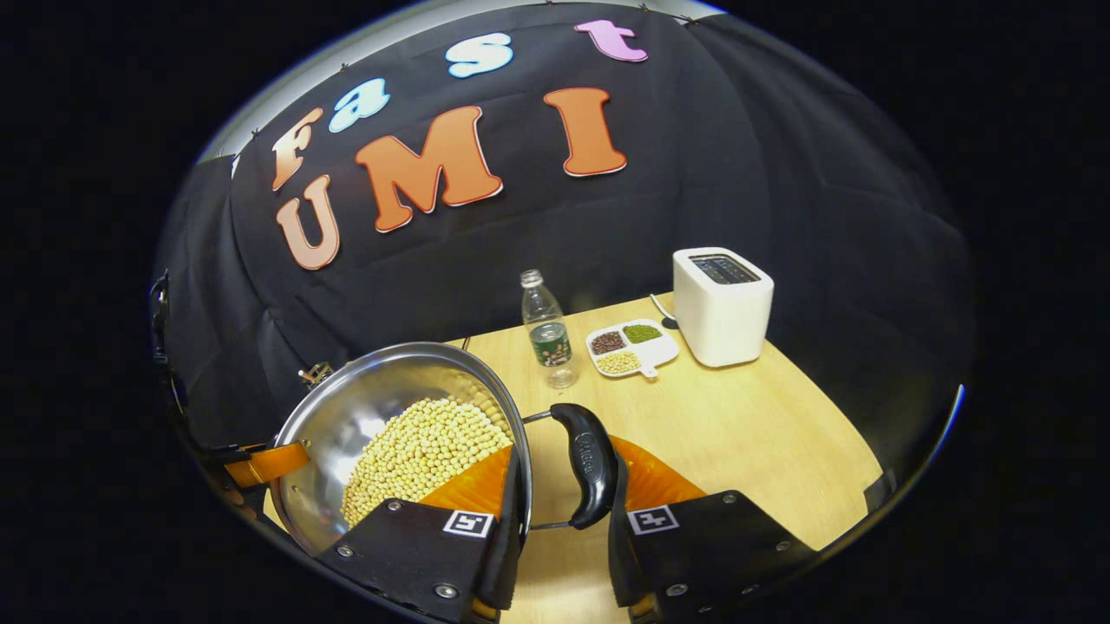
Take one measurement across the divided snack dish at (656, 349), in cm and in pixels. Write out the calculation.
Actual size ≈ 17.4 cm
Edge pixels: (586, 348), (678, 348)
Size in the image = 678 - 586 = 92 px
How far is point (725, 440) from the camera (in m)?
0.285
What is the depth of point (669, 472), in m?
0.090
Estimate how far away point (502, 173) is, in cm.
56.2
